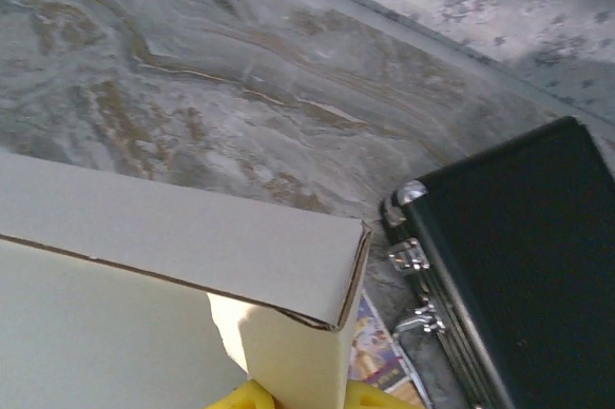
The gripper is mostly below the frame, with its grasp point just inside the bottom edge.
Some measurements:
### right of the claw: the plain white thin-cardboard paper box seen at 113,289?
nope

